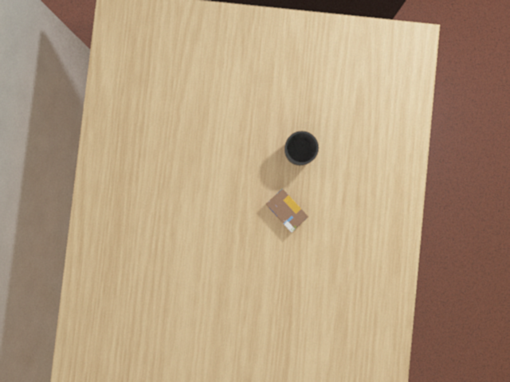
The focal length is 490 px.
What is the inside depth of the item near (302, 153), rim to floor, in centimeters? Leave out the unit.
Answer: 4.5
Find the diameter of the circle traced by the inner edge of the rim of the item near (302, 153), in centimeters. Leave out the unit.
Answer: 4.8
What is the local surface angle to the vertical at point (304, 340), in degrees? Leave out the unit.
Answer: 90
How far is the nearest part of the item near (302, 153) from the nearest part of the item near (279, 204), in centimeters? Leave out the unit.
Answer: 4.4
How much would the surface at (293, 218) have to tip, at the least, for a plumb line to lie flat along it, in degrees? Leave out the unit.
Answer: 90
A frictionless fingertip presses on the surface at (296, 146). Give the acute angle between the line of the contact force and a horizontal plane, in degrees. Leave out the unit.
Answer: 89
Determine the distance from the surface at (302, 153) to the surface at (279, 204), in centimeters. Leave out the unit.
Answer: 9.7
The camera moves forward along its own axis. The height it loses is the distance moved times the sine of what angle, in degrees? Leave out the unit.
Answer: 87
